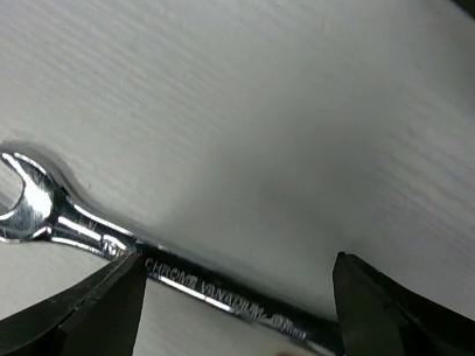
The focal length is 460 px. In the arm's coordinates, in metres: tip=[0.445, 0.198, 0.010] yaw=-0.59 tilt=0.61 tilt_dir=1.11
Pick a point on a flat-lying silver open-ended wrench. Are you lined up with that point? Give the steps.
Flat-lying silver open-ended wrench: at (217, 292)
Going straight down, the gripper lands at: (237, 259)
Error right in the image ≈ -0.007 m
Error up in the image ≈ -0.011 m
Image right, in the arm's axes = (cos(yaw), sin(yaw)) = (cos(-0.59), sin(-0.59)) = (0.831, -0.556)
Image up, in the arm's axes = (-sin(yaw), cos(yaw)) = (0.556, 0.831)
Move = error right × image right + error up × image up = -0.007 × (0.831, -0.556) + (-0.011) × (0.556, 0.831) = (-0.012, -0.005) m
New position = tip + move = (0.445, 0.198) + (-0.012, -0.005) = (0.433, 0.193) m
Distance to move = √((-0.012)² + (-0.005)²) = 0.013 m
Lined up (within 0.02 m)? 0.013 < 0.02, so yes
